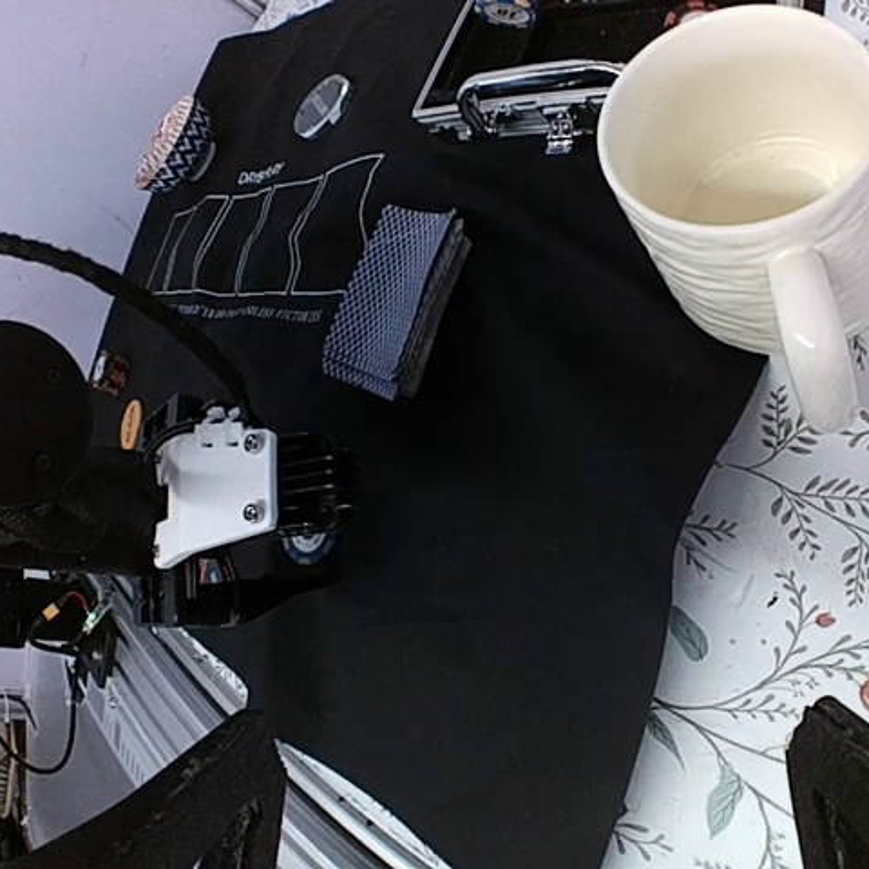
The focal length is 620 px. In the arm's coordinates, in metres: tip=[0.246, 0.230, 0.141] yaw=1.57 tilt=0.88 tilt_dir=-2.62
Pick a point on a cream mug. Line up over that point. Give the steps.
Cream mug: pixel (748, 149)
Going straight down, the gripper lands at: (730, 666)
Error right in the image ≈ 0.040 m
Error up in the image ≈ 0.190 m
Image right, in the arm's axes = (cos(yaw), sin(yaw)) = (cos(1.57), sin(1.57)) = (0.001, 1.000)
Image up, in the arm's axes = (-sin(yaw), cos(yaw)) = (-1.000, 0.001)
Move = error right × image right + error up × image up = 0.040 × (0.001, 1.000) + 0.190 × (-1.000, 0.001) = (-0.190, 0.040) m
Target = tip + move = (0.246, 0.230) + (-0.190, 0.040) = (0.056, 0.270) m
Distance to move = √((-0.190)² + 0.040²) = 0.194 m
Lined up already (within 0.02 m)? 0.194 ≥ 0.02, so no
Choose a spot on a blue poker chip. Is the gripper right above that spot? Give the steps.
Blue poker chip: pixel (305, 556)
Going straight down, the gripper lands at: (730, 666)
Error right in the image ≈ -0.196 m
Error up in the image ≈ 0.051 m
Image right, in the arm's axes = (cos(yaw), sin(yaw)) = (cos(1.57), sin(1.57)) = (0.001, 1.000)
Image up, in the arm's axes = (-sin(yaw), cos(yaw)) = (-1.000, 0.001)
Move = error right × image right + error up × image up = -0.196 × (0.001, 1.000) + 0.051 × (-1.000, 0.001) = (-0.051, -0.196) m
Target = tip + move = (0.246, 0.230) + (-0.051, -0.196) = (0.195, 0.034) m
Distance to move = √((-0.051)² + (-0.196)²) = 0.203 m
Lined up (within 0.02 m)? 0.203 ≥ 0.02, so no
